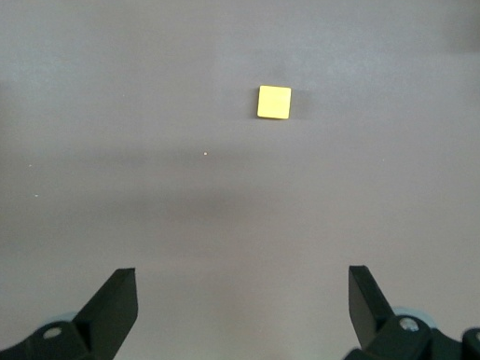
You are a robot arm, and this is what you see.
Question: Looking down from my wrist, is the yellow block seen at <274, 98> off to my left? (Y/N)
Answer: N

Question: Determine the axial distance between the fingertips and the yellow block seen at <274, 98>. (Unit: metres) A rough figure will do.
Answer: 0.42

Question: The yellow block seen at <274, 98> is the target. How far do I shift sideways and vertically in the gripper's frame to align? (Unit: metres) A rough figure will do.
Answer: 0.03 right, 0.08 up

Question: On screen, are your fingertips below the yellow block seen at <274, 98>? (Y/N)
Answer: Y

